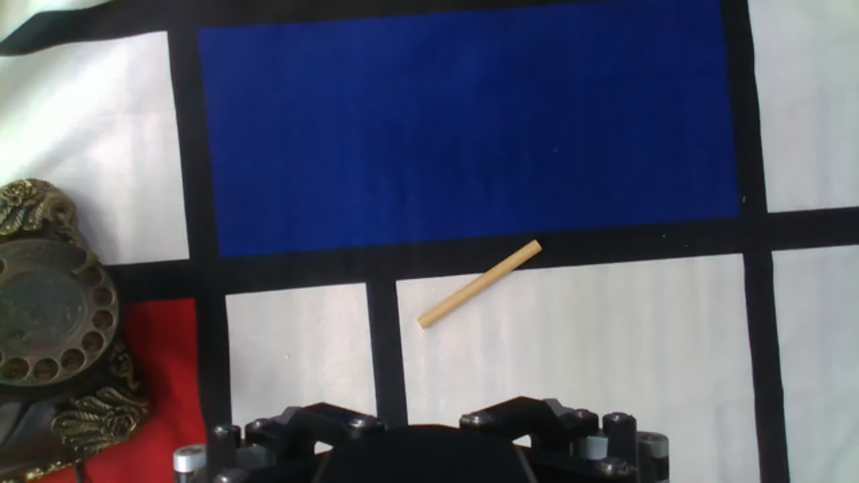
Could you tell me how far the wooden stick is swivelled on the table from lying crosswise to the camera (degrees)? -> 34
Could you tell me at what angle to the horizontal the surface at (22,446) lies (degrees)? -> 44
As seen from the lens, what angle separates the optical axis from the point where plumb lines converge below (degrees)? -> 1
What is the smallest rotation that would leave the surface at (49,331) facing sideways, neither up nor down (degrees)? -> 47
